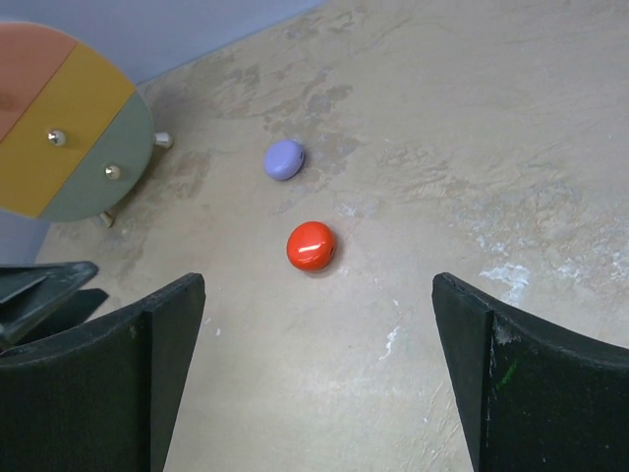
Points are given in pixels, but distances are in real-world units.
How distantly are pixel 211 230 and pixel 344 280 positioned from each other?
201 mm

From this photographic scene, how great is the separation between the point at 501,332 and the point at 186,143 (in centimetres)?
57.1

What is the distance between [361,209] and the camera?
14.68 inches

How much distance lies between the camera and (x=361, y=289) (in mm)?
339

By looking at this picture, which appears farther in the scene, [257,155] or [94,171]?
[94,171]

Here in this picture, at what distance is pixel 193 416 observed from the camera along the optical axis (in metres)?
0.37

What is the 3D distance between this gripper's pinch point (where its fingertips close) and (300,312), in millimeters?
218

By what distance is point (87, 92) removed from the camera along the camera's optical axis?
18.82 inches

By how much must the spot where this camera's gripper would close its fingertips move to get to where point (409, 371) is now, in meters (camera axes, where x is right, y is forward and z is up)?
(0.068, 0.142, -0.083)

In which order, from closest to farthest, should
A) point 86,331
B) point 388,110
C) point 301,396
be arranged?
point 86,331 → point 301,396 → point 388,110

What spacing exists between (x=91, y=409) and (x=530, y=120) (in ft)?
1.18

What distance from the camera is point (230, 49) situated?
63.1cm

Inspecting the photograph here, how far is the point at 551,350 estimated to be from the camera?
2.97 inches

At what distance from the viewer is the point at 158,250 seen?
50.8 cm

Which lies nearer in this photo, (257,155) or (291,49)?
(257,155)

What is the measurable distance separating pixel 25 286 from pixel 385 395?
291 mm

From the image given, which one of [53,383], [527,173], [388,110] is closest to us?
[53,383]

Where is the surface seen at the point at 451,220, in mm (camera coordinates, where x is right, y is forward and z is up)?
(109, 323, 17)

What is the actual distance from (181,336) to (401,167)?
0.29 metres

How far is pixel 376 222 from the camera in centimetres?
35.8

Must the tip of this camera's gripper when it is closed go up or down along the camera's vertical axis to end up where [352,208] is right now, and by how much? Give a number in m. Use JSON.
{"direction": "up", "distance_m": 0.047}

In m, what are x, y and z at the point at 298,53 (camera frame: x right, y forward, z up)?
(-0.031, 0.530, 0.259)

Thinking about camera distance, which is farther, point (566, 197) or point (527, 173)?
point (527, 173)

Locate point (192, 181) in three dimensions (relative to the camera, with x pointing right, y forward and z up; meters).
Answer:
(-0.178, 0.532, 0.082)

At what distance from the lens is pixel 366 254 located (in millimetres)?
351

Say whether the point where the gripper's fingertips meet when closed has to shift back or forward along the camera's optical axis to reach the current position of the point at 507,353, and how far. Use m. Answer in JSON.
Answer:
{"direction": "back", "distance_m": 0.059}

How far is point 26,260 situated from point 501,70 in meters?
0.80
